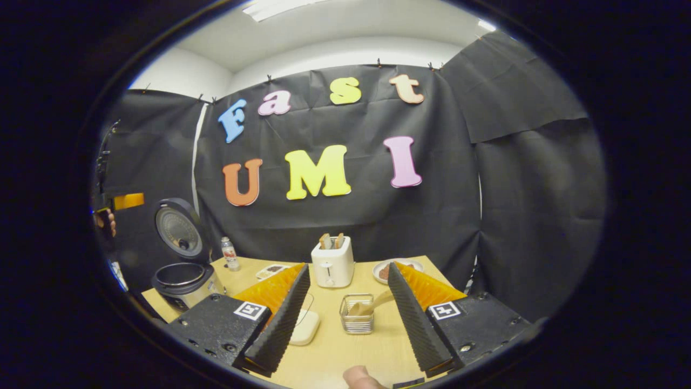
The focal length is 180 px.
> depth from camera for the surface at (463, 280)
It's 836 millimetres away.
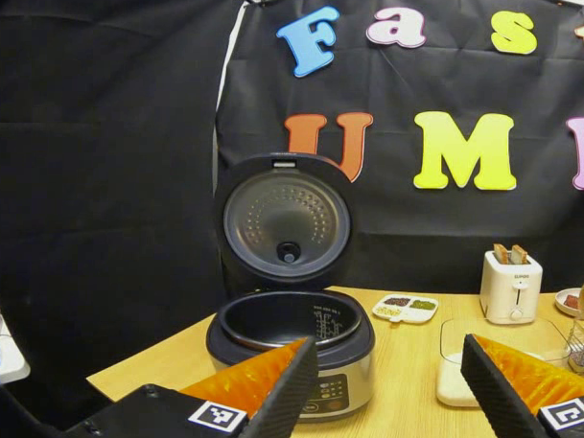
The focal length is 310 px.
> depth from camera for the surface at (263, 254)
It's 508 millimetres away.
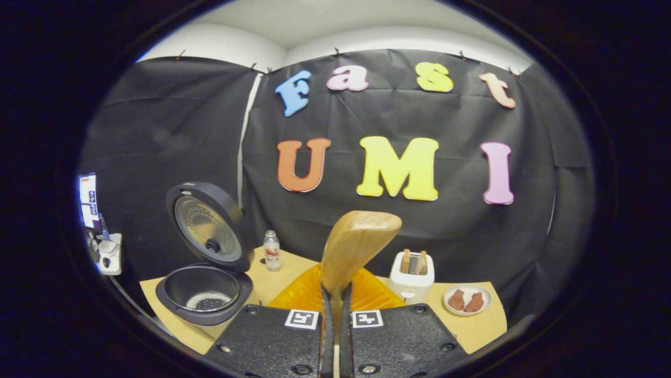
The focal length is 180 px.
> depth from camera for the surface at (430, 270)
It's 392 millimetres away.
